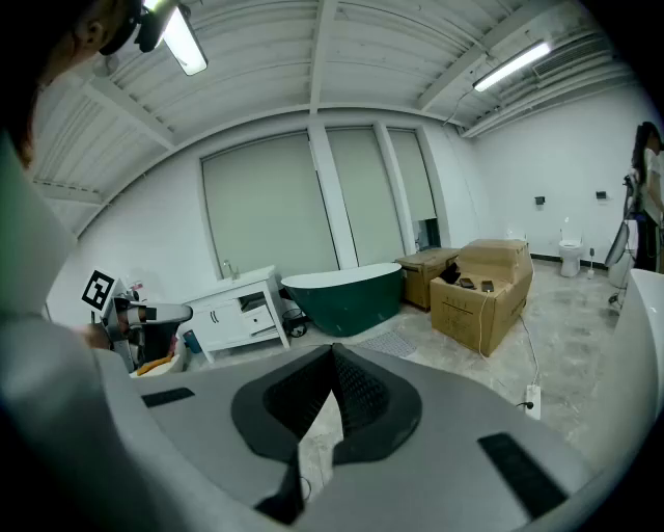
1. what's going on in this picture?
a wide-angle gripper view of a white room with bathroom fixtures, cardboard boxes, a white cabinet and a person standing off to the right.
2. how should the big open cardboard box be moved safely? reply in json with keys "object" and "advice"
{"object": "cardboard box", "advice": "take the loose items off the top and clear the cable first, then support it from underneath"}
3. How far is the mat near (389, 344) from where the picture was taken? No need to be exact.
~1.2 m.
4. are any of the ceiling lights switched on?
yes, the ceiling lights are on.
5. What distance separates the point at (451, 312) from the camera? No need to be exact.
~1.0 m.
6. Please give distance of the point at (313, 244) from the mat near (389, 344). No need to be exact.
~1.4 m.
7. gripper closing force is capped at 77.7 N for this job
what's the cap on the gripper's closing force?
77.7 N
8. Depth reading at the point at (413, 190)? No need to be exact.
~2.1 m.
